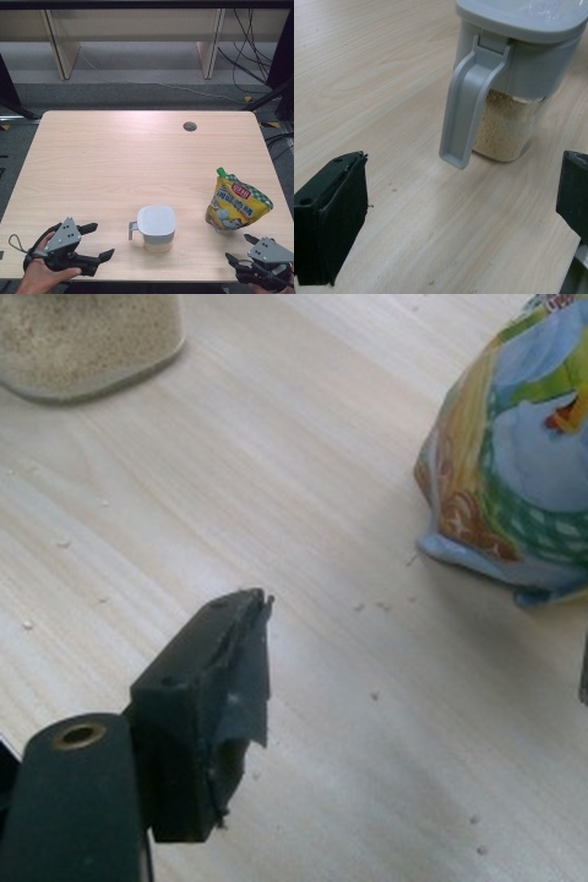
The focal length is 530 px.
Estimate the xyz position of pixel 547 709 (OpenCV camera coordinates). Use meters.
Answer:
(0.075, 0.036, 0.148)

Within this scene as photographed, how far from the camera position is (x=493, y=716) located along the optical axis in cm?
14.6

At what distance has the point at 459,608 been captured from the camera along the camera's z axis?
165 mm

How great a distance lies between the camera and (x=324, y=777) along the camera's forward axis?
0.136 metres

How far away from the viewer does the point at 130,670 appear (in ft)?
0.492

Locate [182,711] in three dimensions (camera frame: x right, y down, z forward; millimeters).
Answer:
(-13, 15, 68)

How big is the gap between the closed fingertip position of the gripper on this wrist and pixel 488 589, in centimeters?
7.2

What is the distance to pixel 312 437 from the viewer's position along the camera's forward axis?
20.2cm

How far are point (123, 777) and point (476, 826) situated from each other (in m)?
0.104

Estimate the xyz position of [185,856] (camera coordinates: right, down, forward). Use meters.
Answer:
(-0.024, 0.061, 0.126)

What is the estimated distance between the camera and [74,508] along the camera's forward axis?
178 millimetres

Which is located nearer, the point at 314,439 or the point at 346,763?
the point at 346,763

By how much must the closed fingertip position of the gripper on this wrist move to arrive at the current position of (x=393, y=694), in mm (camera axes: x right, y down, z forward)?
(2, 24, 39)

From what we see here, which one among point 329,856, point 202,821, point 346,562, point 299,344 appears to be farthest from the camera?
point 299,344

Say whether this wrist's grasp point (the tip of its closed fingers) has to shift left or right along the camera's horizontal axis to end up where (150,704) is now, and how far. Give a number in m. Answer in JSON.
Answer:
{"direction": "left", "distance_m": 0.044}

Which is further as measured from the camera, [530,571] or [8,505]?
[8,505]

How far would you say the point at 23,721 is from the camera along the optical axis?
0.465 feet

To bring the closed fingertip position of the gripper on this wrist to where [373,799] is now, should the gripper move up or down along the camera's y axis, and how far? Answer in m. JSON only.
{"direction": "down", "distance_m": 0.047}

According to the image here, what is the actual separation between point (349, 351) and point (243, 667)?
0.629 feet

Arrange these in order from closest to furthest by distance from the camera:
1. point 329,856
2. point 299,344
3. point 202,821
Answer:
point 202,821 < point 329,856 < point 299,344

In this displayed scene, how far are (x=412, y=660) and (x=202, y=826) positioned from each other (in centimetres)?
9.6

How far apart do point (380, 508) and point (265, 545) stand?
0.043m

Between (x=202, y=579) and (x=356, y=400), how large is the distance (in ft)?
0.340

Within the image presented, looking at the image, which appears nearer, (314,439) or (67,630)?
(67,630)

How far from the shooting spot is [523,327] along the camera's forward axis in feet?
0.410

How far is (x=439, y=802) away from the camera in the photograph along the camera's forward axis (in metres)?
0.134
